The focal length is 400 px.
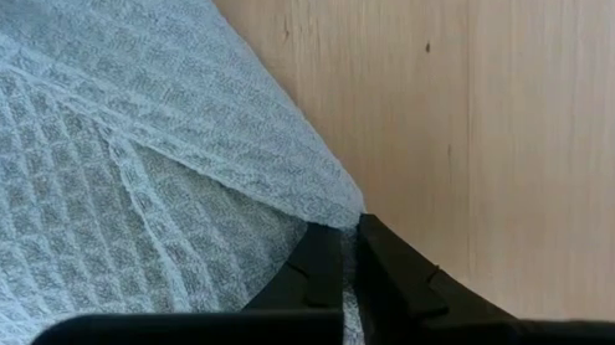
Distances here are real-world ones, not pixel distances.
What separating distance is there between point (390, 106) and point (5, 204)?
0.125 m

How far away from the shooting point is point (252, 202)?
0.129 m

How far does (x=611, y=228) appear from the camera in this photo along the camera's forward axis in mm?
123

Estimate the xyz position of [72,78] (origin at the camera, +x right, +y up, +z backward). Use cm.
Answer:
(-7.0, 2.8, -11.8)

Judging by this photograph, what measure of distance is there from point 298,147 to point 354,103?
0.070 feet

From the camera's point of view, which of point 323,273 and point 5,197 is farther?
point 5,197

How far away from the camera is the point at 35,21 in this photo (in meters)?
0.119

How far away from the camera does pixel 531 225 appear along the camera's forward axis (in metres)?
0.124

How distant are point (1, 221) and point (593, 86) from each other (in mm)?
186

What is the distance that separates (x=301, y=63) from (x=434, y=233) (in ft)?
0.217

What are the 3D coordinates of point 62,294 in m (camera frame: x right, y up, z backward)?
(-0.079, -0.040, -0.131)

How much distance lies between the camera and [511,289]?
0.128 m

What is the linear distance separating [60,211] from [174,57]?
0.204ft

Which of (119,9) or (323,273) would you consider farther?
(119,9)

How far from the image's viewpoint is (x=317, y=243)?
82mm

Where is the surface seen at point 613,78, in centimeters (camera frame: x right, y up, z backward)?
(8.8, 2.7, -11.4)

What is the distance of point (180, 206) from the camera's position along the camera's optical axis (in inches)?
5.01

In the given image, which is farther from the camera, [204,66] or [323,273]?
[204,66]

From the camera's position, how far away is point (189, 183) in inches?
5.03

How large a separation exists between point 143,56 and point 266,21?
4.0 cm

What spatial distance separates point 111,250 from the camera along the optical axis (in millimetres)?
131
